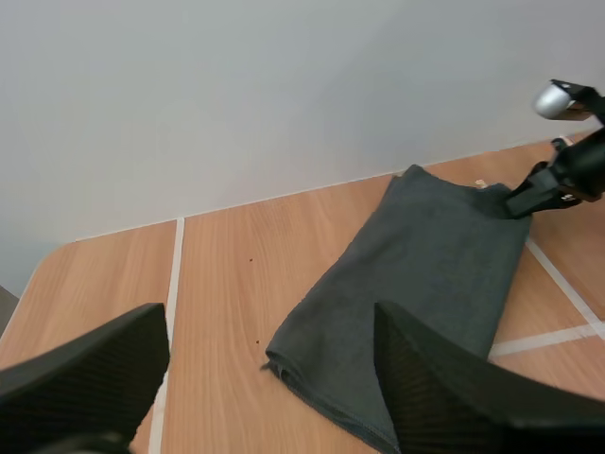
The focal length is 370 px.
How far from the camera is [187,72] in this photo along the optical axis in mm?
419

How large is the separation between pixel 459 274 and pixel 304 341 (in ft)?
0.620

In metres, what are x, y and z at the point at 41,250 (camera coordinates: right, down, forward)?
(-0.419, 0.040, 0.569)

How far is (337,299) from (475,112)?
339mm

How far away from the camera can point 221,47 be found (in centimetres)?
40.6

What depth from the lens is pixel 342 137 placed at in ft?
1.691

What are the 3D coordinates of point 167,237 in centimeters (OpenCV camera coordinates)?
(-20.9, 2.0, 54.2)

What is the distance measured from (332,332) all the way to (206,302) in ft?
0.543

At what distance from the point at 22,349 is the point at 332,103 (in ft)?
1.596

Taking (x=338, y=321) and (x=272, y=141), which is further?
(x=272, y=141)

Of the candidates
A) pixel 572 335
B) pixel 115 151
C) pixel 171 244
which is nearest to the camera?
pixel 572 335

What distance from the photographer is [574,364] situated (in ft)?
1.109

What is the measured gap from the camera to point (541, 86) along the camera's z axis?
0.508 meters

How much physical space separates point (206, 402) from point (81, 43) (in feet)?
1.279

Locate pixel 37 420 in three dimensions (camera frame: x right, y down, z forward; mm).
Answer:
(-49, 35, 66)

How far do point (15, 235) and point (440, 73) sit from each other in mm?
645

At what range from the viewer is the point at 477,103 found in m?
0.512

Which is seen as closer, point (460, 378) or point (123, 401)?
point (460, 378)

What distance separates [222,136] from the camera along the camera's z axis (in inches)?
19.05

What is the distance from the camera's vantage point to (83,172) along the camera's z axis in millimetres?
486

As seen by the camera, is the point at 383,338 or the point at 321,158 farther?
the point at 321,158

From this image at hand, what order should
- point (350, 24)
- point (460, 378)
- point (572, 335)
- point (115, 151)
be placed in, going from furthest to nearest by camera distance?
point (115, 151), point (350, 24), point (572, 335), point (460, 378)

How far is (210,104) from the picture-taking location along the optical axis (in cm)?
45.0
